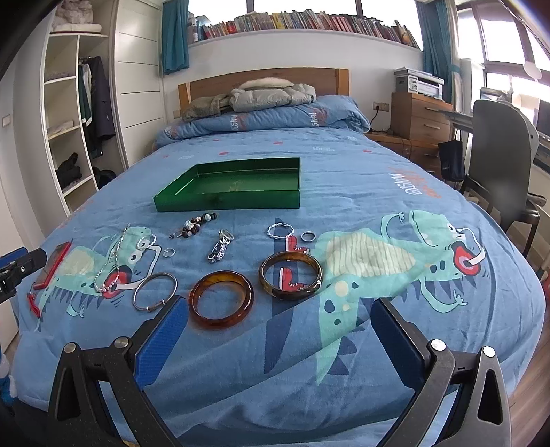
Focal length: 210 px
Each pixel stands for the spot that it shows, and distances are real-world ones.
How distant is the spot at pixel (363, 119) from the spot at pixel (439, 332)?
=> Estimated: 1520 millimeters.
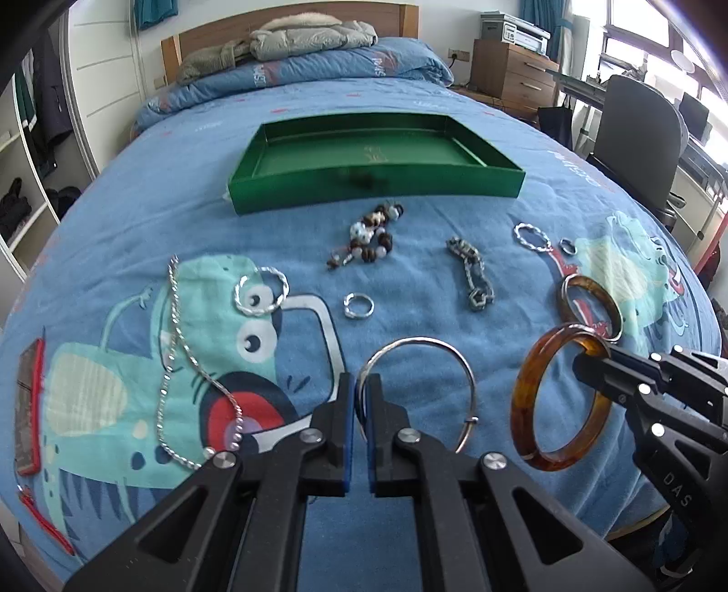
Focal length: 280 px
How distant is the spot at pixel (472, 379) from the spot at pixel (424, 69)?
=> Estimated: 1499 millimeters.
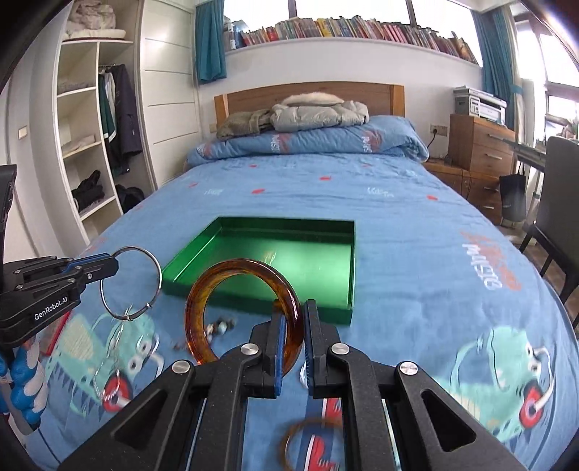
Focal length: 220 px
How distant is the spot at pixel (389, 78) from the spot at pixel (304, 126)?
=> Estimated: 940 millimeters.
